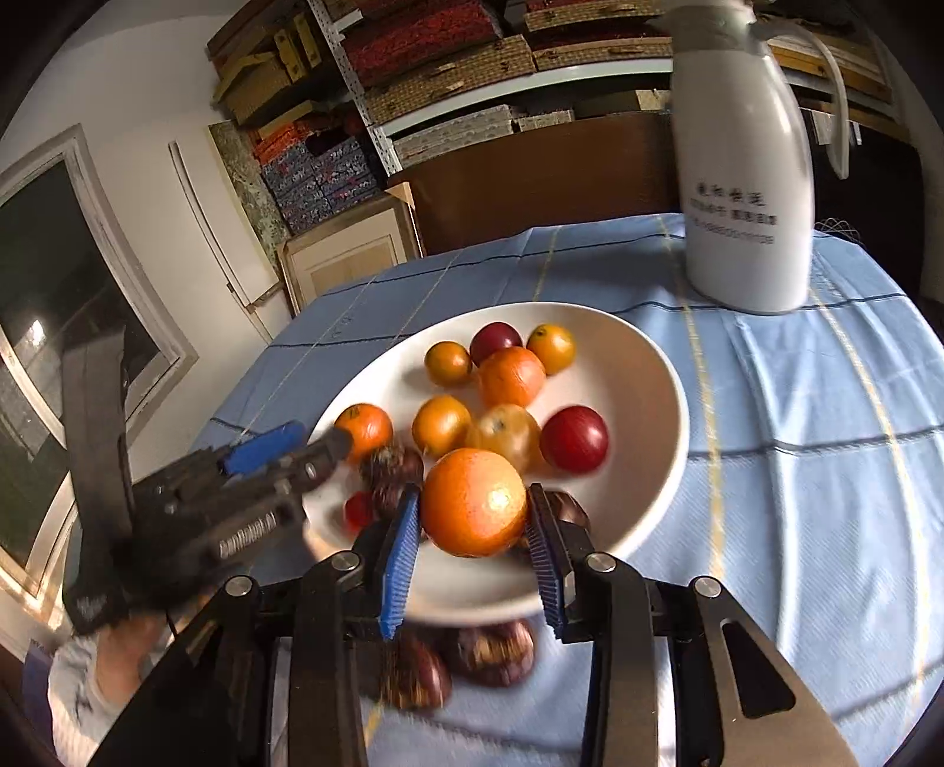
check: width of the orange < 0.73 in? no
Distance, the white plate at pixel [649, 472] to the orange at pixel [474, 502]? 4.3 in
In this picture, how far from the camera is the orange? 4.1 in
